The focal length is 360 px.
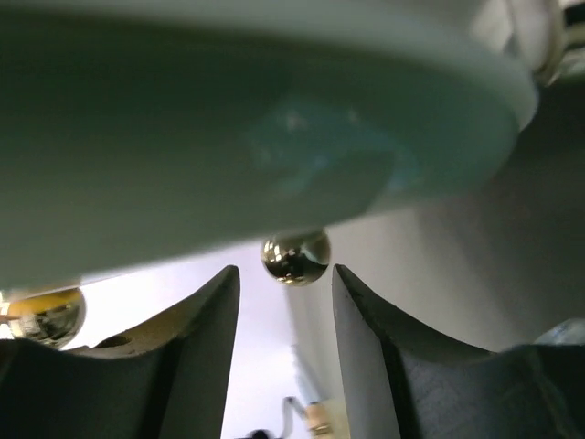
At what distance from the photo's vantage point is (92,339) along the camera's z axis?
0.75m

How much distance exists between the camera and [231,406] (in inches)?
31.77

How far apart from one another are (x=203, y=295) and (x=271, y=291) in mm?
704

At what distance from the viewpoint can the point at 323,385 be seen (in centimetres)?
49.8

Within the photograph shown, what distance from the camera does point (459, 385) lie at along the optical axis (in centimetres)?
4.5

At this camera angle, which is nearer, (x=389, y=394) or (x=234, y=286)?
(x=389, y=394)

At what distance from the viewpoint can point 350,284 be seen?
0.12 metres

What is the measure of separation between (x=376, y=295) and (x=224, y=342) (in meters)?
0.05

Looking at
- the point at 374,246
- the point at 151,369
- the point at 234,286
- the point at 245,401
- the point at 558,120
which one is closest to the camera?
the point at 151,369

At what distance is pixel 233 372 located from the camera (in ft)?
2.63

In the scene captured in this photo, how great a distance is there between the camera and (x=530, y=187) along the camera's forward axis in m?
0.09

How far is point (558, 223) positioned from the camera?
87mm

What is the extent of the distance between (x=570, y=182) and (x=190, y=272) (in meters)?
0.75

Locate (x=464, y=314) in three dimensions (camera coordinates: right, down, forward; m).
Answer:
(0.064, 0.034, 0.133)

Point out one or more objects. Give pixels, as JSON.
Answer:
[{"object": "small gold knob", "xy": [294, 258]}]

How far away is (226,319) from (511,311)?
8.9 cm

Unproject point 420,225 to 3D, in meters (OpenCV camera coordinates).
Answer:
(0.054, 0.001, 0.151)

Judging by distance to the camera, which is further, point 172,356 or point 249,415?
point 249,415
